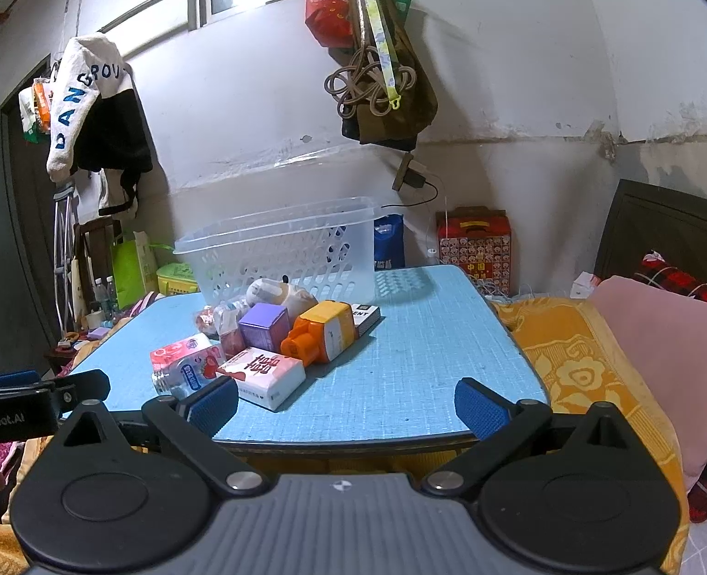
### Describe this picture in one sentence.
A two-fingered gripper faces a light blue table holding a group of packaged goods and a plastic basket, in a room with worn white walls and things hanging up.

### Which of the orange-and-yellow plastic container at x=321, y=336 and the point at x=583, y=372 is the camera farther from? Reply in plain English.
My answer is the point at x=583, y=372.

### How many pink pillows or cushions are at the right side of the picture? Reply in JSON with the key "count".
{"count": 1}

### Can you tell how far the point at x=238, y=330 is from the camera (cm)? Reply in plain English.
Roughly 32.8cm from the viewpoint.

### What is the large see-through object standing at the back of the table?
It is a clear plastic basket with holes in its sides.

### How far back from the lens is the point at x=204, y=72 (cm)? Reply in plain English.
That's 106.2cm.

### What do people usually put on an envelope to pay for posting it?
A postage stamp

### Which of these two is further from the camera: the point at x=439, y=229, the point at x=438, y=438? Reply in plain English.
The farther one is the point at x=439, y=229.

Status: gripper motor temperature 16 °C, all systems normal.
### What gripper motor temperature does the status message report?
The gripper motor temperature is reported as 16 °C.

